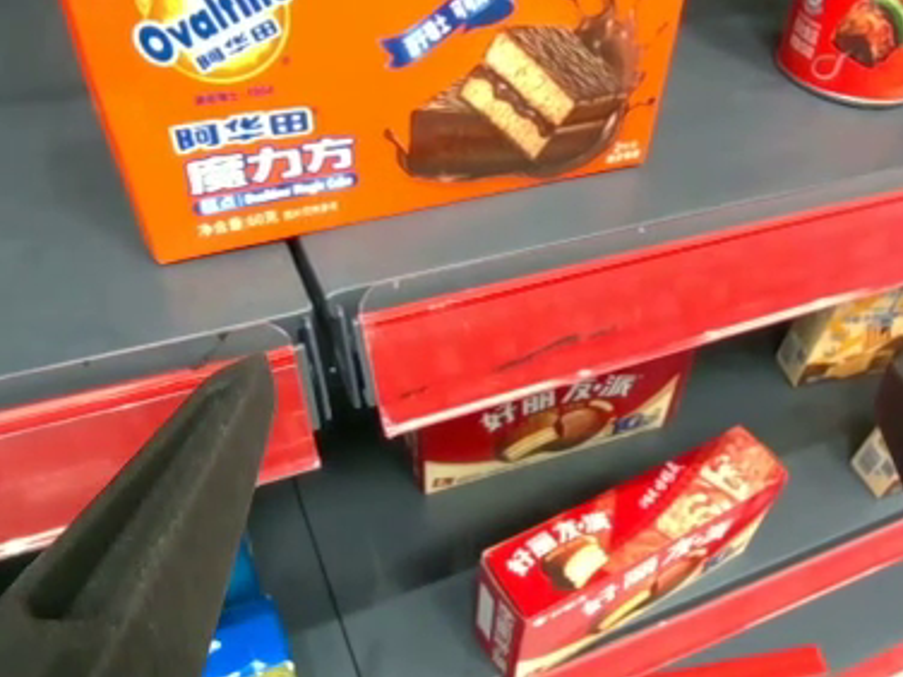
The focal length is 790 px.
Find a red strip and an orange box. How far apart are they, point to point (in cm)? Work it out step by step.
Red strip: pixel (712, 673), depth ~ 92.9 cm
Orange box: pixel (323, 104), depth ~ 22.6 cm
Difference across the image ~ 49.1 cm
Depth difference = 92.9 - 22.6 = 70.3 cm
Distance = sqrt(difference across the image**2 + depth difference**2) = sqrt(49.1**2 + 70.3**2) = 85.7 cm
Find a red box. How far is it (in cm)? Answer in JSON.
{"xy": [572, 577], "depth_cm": 52.8}
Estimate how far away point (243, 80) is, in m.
0.211
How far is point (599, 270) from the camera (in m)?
0.261
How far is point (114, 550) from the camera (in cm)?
8.5
